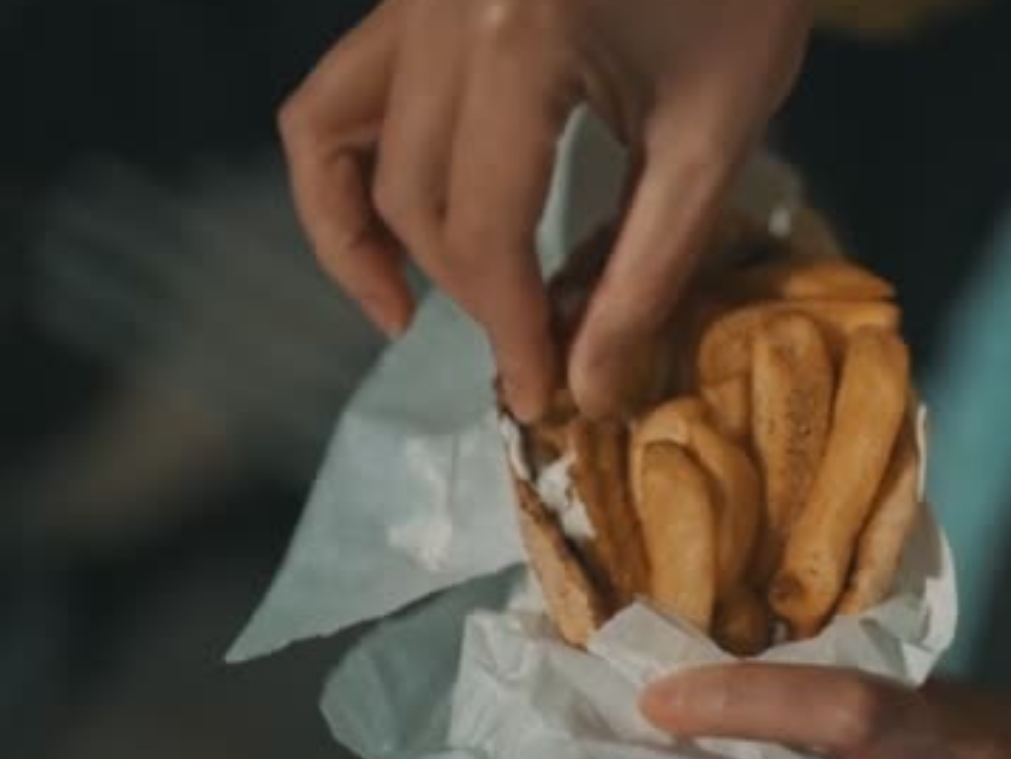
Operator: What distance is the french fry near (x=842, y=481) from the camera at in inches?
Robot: approximately 22.5 inches
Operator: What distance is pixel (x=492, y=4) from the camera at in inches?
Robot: approximately 21.8 inches
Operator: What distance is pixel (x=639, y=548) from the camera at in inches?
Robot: approximately 23.0 inches
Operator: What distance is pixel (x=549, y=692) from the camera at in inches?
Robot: approximately 22.9 inches
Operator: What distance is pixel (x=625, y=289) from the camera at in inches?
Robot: approximately 22.8 inches
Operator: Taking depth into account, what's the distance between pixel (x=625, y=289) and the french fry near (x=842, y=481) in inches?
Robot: approximately 2.4 inches
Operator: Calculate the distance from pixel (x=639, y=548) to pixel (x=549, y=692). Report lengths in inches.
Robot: approximately 1.4 inches
